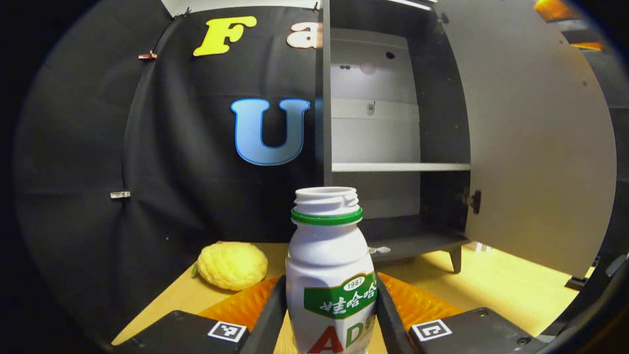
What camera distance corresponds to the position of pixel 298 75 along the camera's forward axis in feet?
2.661

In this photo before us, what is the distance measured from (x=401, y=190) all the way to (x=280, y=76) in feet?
2.296

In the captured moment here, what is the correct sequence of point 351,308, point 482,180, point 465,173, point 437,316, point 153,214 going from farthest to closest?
1. point 153,214
2. point 465,173
3. point 482,180
4. point 351,308
5. point 437,316

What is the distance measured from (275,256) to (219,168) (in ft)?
1.420

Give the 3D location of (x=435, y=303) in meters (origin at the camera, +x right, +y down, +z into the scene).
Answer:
(0.063, 0.077, 0.081)

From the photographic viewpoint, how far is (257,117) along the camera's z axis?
2.579 feet

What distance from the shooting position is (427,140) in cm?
62.6

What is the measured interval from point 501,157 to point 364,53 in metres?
0.620

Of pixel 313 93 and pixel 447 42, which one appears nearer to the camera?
pixel 447 42

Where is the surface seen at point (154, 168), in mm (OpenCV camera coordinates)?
(-677, -38, 714)

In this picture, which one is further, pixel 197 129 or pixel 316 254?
pixel 197 129

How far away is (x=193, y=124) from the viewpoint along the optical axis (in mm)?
751

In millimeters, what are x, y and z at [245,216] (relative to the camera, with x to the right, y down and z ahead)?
(-277, 178, 803)

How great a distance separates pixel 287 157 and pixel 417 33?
0.763 metres

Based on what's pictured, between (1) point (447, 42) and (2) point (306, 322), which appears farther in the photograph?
(1) point (447, 42)

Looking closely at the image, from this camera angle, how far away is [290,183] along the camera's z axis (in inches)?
32.09

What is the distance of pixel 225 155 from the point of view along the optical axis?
0.781 metres

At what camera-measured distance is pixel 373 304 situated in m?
0.103

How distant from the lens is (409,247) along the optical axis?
0.417m

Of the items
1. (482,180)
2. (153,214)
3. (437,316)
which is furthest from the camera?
(153,214)

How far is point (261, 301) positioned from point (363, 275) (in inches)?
2.38

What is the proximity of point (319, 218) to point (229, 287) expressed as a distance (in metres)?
0.465

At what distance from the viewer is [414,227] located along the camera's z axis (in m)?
0.543
